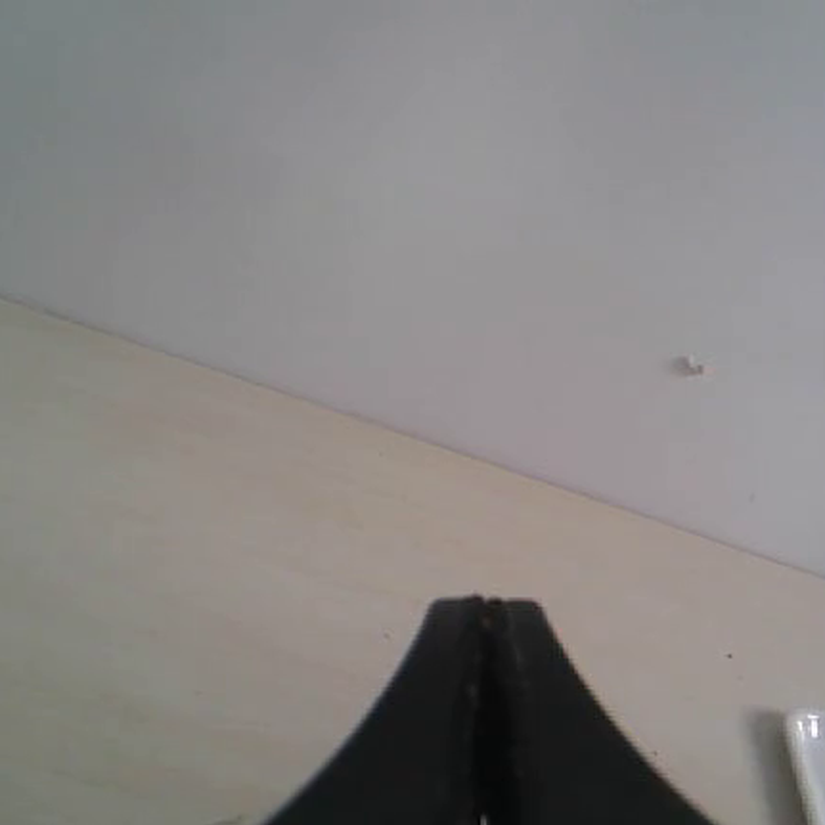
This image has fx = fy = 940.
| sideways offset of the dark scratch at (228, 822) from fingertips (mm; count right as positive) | -96 |
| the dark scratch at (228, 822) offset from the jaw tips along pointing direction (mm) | 178 |
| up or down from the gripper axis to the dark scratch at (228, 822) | down |
